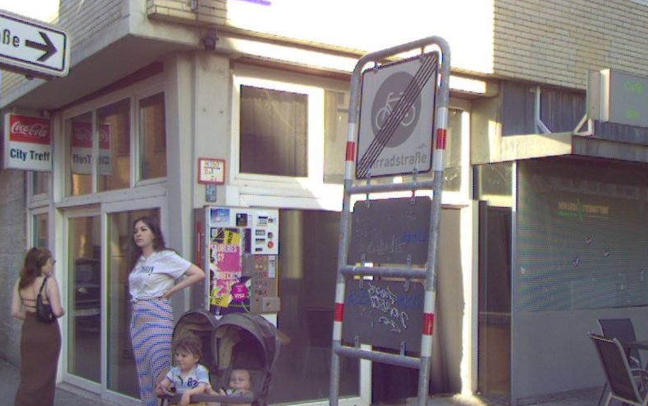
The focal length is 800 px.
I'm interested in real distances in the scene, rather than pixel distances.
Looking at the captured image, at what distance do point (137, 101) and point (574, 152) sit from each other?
432cm

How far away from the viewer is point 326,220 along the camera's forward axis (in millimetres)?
4393

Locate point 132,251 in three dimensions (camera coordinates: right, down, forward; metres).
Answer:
(-1.49, 0.36, 6.14)

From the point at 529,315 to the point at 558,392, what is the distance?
0.91 meters

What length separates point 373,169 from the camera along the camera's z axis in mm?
4299

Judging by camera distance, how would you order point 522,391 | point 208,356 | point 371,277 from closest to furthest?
point 371,277, point 208,356, point 522,391

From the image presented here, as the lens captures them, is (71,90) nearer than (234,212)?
No

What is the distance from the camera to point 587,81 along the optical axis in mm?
8175

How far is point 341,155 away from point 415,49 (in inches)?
28.5

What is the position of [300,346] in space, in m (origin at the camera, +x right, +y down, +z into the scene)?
(-0.13, 0.76, 4.39)

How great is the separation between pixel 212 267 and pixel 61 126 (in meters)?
3.94

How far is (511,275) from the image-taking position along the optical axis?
825cm

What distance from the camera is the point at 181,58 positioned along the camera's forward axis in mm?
6661

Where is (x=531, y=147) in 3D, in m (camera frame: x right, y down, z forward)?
(2.06, -0.52, 8.12)

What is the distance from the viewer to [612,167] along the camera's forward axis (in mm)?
9442

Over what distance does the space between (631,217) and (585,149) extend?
2179mm

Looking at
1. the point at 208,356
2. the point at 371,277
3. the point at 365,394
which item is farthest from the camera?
the point at 365,394

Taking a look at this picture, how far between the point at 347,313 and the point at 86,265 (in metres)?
5.14

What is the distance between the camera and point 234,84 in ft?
23.4

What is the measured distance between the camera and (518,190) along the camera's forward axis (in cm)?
841

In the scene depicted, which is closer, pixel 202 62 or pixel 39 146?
pixel 202 62

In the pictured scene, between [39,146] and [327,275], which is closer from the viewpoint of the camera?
[327,275]

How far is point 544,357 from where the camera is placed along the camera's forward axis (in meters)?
8.62
